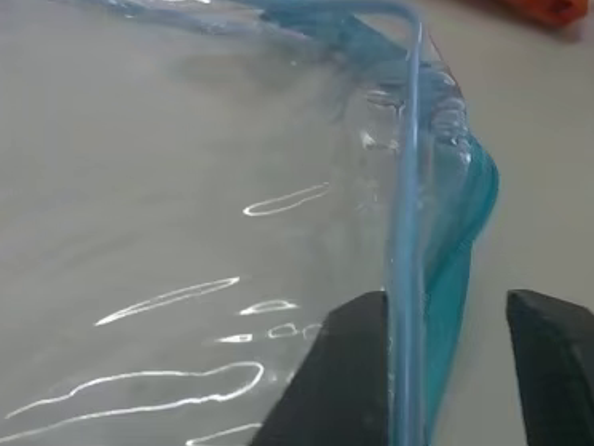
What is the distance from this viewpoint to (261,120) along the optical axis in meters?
0.210

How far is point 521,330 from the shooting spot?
8.5cm

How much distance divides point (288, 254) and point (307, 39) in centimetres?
11.1

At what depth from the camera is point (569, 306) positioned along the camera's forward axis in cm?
8.0

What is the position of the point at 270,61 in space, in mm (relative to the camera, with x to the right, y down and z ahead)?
(-9, -57, 233)

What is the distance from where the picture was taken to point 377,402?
0.211ft

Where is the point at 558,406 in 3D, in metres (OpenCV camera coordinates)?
(0.030, 0.022, 0.069)

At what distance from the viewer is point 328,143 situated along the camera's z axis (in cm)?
20.2

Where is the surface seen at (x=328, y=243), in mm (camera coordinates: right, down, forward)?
(9, 6, 168)

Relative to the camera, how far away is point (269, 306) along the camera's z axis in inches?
6.07

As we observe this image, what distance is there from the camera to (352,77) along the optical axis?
0.227m

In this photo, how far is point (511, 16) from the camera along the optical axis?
0.331 metres

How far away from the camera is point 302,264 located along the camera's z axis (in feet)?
0.535
